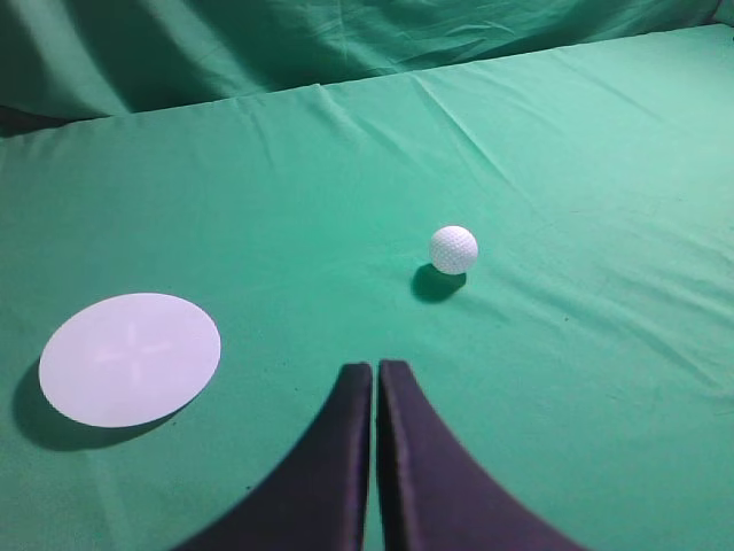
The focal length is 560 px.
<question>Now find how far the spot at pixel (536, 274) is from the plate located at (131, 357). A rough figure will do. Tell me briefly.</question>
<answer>About 319 mm, straight-line.</answer>
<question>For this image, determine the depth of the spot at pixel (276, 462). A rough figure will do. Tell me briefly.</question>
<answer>346 mm, roughly.</answer>
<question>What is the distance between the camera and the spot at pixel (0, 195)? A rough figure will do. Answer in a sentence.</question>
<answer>The spot at pixel (0, 195) sits about 567 mm away.</answer>
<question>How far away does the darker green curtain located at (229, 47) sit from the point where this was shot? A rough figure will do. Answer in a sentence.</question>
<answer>It's about 718 mm away.</answer>
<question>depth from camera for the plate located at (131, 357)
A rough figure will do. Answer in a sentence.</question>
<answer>It's about 401 mm away.</answer>
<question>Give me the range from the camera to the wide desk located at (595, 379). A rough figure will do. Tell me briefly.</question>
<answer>Estimated at 388 mm.</answer>
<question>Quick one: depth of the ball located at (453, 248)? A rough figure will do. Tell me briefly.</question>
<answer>441 mm from the camera.</answer>
